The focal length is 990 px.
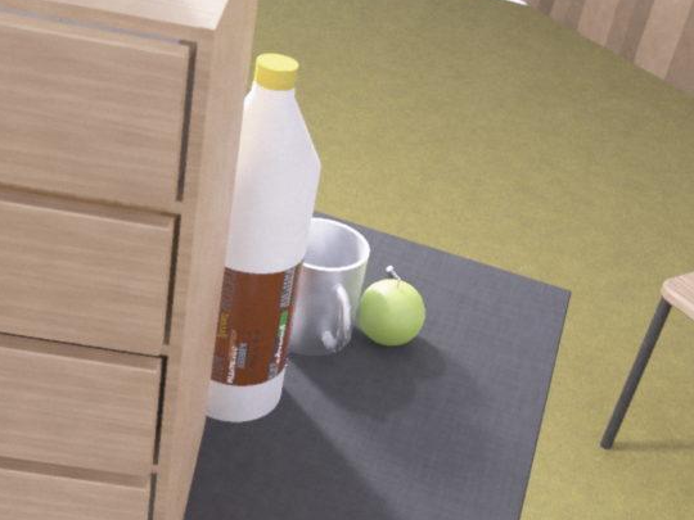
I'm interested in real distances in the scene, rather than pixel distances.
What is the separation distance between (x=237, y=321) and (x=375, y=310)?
7.57 inches

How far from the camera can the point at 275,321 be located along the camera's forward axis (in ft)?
2.645

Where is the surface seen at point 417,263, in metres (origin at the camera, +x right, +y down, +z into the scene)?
(0.079, 0.004, 1.120)

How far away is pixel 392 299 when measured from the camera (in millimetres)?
947

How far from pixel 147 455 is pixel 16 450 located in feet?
0.231

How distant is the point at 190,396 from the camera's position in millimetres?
626

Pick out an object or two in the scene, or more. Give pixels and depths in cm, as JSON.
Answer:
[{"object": "mug", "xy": [328, 289], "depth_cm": 90.6}, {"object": "bottle", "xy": [264, 247], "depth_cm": 75.8}]

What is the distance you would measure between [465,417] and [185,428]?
1.161 feet

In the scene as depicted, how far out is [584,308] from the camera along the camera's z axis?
2808 mm

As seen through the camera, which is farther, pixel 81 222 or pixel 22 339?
pixel 22 339

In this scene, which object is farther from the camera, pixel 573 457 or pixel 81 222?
pixel 573 457

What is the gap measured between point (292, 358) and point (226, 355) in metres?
0.134

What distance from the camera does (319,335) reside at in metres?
0.935

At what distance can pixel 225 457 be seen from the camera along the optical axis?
2.670 feet

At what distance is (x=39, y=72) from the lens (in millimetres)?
419

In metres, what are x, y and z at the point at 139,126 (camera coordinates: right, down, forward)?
(-0.090, -0.058, 0.430)

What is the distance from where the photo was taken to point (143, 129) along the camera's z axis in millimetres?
431
